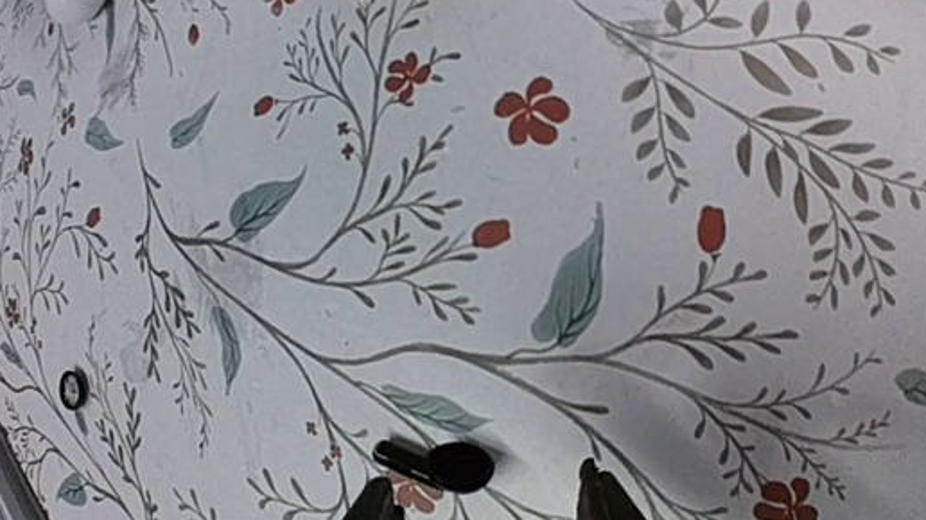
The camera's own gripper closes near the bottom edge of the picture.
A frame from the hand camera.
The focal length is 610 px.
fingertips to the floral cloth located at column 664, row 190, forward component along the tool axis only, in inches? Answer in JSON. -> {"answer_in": 2.0}
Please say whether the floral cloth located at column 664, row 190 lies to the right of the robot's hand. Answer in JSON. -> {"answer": true}
